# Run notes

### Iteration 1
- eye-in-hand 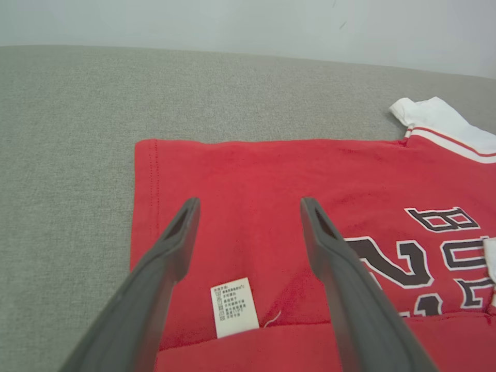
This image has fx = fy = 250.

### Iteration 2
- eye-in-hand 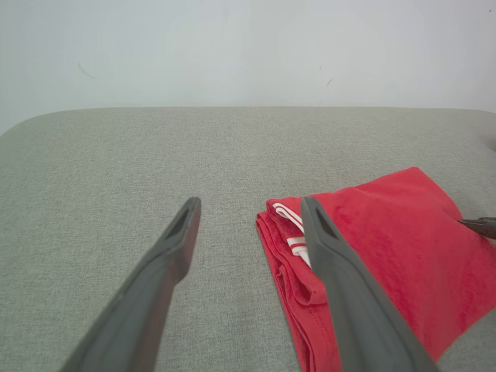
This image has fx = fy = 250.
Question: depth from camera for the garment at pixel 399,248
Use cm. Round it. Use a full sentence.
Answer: The distance from the camera to the garment at pixel 399,248 is 22 cm.

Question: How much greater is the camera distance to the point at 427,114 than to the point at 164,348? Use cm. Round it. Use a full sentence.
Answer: Measured from the camera, the point at 427,114 sits behind the point at 164,348 by 32 cm.

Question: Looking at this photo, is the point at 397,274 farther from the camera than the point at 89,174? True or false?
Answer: false

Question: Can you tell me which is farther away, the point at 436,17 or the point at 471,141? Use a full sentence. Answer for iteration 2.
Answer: Of the two, the point at 436,17 and the point at 471,141, the farther is the point at 436,17.

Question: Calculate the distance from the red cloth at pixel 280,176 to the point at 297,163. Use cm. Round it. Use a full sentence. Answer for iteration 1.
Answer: The red cloth at pixel 280,176 and the point at 297,163 sit about 2 cm from each other.

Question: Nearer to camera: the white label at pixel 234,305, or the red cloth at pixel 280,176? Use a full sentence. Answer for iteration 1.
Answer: Measured from the camera, the closer of the white label at pixel 234,305 and the red cloth at pixel 280,176 is the white label.

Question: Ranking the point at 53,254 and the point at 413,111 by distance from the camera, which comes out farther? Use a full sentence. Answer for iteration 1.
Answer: Measured from the camera, the farther of the point at 53,254 and the point at 413,111 is the point at 413,111.

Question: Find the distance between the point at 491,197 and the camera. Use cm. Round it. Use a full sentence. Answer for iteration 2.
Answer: The image puts the point at 491,197 at a depth of 31 cm.

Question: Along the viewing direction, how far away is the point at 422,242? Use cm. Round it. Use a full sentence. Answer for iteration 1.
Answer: Measured from the camera, the point at 422,242 is 20 cm away.

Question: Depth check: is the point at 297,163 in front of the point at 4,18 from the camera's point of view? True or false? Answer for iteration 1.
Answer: true

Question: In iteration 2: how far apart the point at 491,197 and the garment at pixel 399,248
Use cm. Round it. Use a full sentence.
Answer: From the point at 491,197 to the garment at pixel 399,248 it is 20 cm.

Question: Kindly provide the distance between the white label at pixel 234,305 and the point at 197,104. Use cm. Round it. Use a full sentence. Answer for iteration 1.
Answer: The real-world distance between the white label at pixel 234,305 and the point at 197,104 is approximately 20 cm.

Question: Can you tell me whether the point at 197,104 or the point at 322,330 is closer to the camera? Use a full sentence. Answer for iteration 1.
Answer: Measured from the camera, the closer of the point at 197,104 and the point at 322,330 is the point at 322,330.

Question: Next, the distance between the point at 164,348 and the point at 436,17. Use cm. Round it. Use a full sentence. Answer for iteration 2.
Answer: As the crow flies, the point at 164,348 to the point at 436,17 is 83 cm.

